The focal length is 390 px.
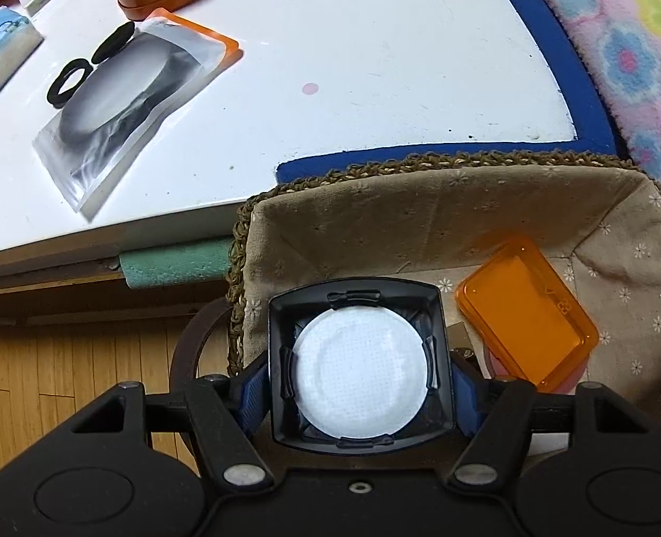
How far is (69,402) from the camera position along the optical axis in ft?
1.641

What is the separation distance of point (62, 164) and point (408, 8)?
27.0cm

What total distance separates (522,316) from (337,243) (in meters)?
0.115

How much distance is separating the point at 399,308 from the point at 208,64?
0.209 meters

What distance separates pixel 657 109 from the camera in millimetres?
162

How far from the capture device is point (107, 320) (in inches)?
20.43

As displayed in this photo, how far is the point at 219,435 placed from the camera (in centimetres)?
7.3

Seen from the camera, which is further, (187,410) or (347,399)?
(347,399)

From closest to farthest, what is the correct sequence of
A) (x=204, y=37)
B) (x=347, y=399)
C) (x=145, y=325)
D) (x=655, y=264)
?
(x=347, y=399) → (x=655, y=264) → (x=204, y=37) → (x=145, y=325)

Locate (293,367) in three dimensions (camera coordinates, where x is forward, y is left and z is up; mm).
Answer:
(128, 12, -33)

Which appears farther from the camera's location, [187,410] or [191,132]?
[191,132]

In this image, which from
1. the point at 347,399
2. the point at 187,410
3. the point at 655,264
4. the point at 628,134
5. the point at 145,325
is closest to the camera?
the point at 187,410

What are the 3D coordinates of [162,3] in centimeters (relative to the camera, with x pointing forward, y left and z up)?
(26.0, 14.9, 22.4)

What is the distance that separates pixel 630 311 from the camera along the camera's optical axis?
0.180m

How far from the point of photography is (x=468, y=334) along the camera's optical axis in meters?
0.218

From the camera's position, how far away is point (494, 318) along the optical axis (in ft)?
0.687

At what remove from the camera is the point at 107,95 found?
22.8 centimetres

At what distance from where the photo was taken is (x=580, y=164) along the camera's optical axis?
0.533ft

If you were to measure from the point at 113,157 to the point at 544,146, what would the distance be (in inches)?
10.31

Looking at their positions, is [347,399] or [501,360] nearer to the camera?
[347,399]

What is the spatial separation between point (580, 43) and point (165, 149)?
0.296 metres

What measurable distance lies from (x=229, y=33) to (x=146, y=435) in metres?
0.277

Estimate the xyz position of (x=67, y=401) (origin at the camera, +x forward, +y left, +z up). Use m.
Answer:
(0.500, 0.421, -0.207)
